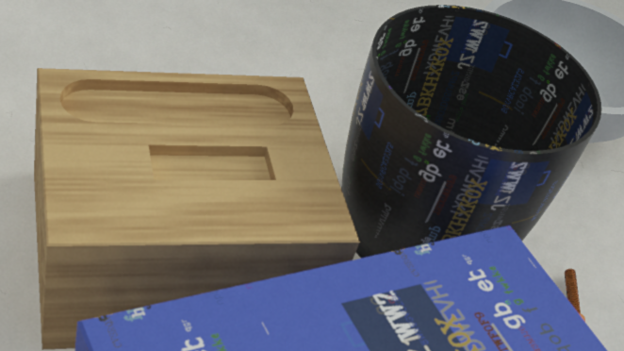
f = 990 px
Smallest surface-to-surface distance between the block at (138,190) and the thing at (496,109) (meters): 0.011
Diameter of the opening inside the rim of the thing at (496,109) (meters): 0.071
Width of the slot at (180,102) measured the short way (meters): 0.020
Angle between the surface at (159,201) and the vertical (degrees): 90
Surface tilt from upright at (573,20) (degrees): 8
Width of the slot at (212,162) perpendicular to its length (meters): 0.015
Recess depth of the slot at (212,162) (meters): 0.004
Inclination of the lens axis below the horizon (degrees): 41
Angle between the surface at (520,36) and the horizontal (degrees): 90
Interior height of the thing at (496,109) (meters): 0.065
